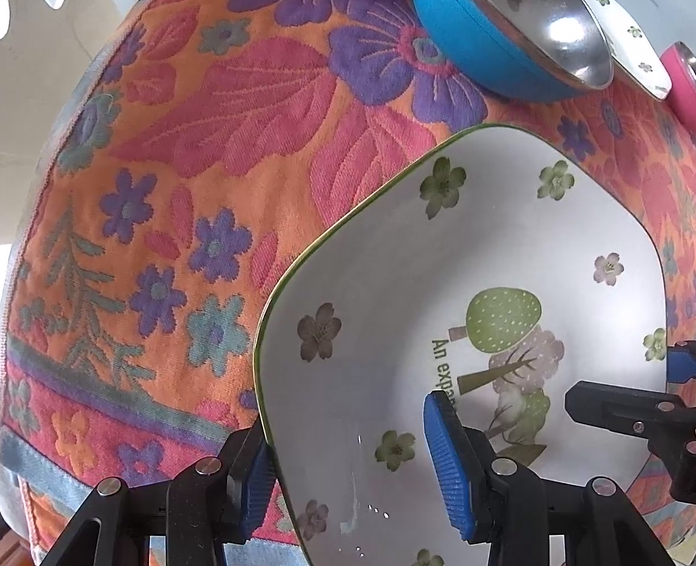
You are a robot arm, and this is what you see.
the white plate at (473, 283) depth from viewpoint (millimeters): 169
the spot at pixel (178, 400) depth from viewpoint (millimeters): 154
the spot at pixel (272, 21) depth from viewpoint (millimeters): 171
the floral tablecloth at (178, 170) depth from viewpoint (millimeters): 158
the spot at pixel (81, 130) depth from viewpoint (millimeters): 147
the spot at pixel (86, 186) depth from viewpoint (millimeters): 148
